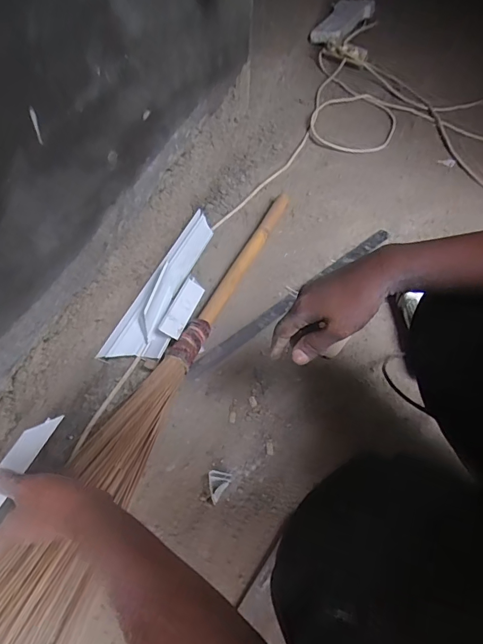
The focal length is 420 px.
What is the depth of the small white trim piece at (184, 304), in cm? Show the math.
Edges: (198, 283), (166, 335)
True size ~ 11.9 cm
Size in pixels = sqrt((198 - 166)**2 + (335 - 283)**2) = 61 px
Distance = focal length * true size / size in pixels = 420 * 11.9 / 61 = 81.9 cm
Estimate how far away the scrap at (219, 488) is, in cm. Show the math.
Edges: (214, 469), (214, 505)
True size ~ 5.7 cm
Size in pixels = 505 - 469 = 36 px
Distance = focal length * true size / size in pixels = 420 * 5.7 / 36 = 66.5 cm
